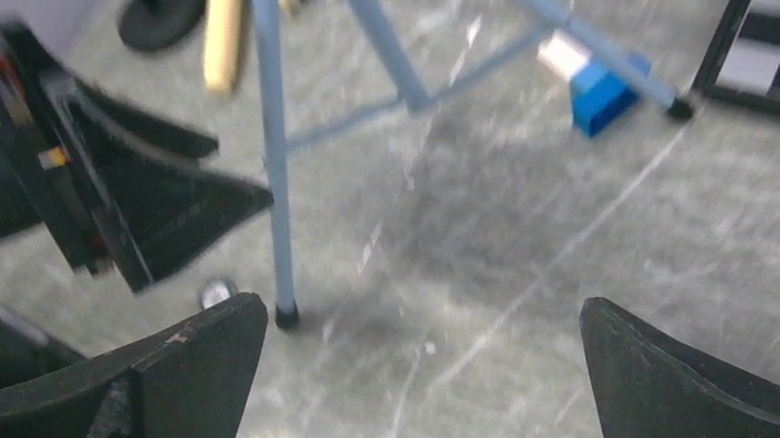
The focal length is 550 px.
Figure out the distance from the fingertips to the stand at (554, 18).
A) 434 mm
B) 262 mm

B) 262 mm

